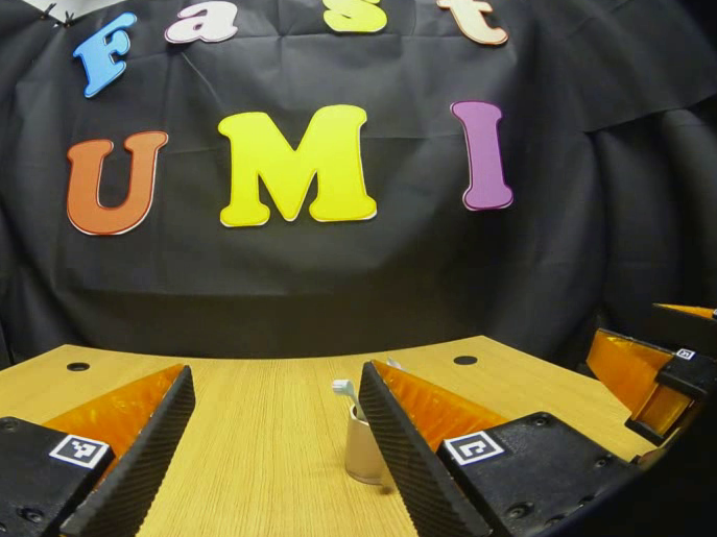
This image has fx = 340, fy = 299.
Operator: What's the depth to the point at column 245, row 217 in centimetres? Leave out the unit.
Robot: 63.2
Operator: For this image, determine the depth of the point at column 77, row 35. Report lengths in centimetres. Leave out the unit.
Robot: 47.8
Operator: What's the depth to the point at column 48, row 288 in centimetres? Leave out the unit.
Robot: 53.1
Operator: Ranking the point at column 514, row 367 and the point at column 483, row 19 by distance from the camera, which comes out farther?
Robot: point at column 483, row 19
